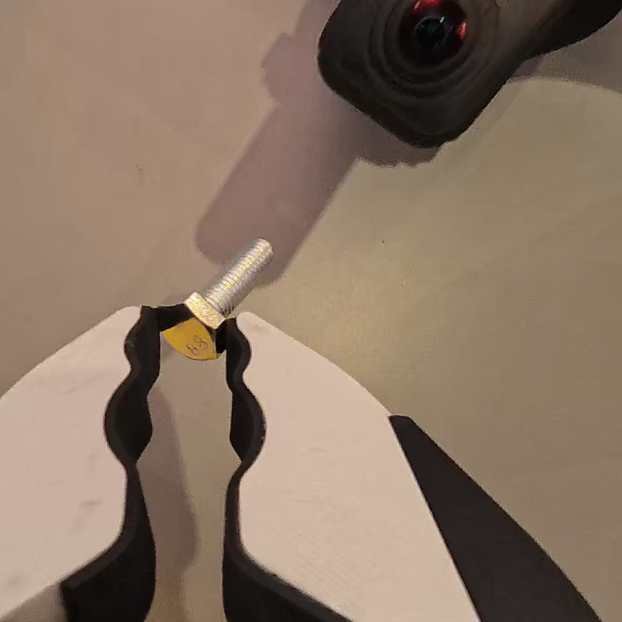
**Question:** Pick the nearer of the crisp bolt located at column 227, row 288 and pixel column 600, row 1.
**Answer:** the crisp bolt located at column 227, row 288

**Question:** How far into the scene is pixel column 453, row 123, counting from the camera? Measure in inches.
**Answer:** about 6 inches

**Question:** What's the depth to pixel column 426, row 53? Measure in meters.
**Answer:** about 0.15 meters

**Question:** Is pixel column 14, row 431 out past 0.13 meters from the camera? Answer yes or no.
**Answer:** no

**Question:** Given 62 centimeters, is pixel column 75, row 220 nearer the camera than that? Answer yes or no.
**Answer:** yes

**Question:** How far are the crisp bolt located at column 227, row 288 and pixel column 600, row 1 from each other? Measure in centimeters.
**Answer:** about 16 centimeters

